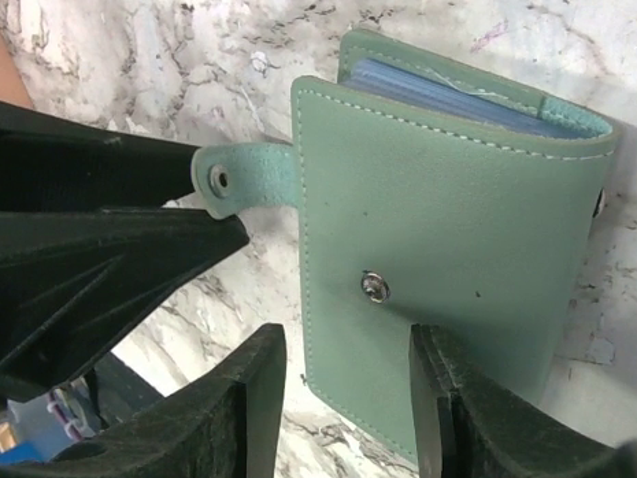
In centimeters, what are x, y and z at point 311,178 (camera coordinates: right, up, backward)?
(-0.1, 1.5, -15.1)

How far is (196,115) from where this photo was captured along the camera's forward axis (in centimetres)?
22.7

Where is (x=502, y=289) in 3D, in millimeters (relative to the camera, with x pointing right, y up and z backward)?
(40, -11, -127)

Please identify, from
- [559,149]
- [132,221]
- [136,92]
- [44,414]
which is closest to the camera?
[559,149]

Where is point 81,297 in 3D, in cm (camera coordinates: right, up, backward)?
(-7.1, -1.8, -18.5)

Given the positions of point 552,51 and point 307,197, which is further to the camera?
point 307,197

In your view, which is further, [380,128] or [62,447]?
[62,447]

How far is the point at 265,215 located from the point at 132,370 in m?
0.226

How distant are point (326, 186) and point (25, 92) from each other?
265mm

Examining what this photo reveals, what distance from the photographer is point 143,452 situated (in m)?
0.072

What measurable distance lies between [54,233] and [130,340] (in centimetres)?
22.8

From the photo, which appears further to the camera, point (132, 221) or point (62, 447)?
point (62, 447)

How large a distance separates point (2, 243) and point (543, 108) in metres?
0.133

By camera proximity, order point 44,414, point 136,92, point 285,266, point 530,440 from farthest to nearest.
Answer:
1. point 44,414
2. point 136,92
3. point 285,266
4. point 530,440

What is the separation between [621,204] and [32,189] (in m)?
0.168

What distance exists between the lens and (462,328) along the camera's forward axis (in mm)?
138

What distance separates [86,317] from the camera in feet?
0.630

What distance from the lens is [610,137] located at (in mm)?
106

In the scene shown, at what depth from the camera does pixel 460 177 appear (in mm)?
120

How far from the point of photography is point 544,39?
120 millimetres

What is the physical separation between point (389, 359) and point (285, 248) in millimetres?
71

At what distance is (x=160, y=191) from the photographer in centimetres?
20.7

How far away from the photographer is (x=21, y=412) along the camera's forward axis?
0.697 m
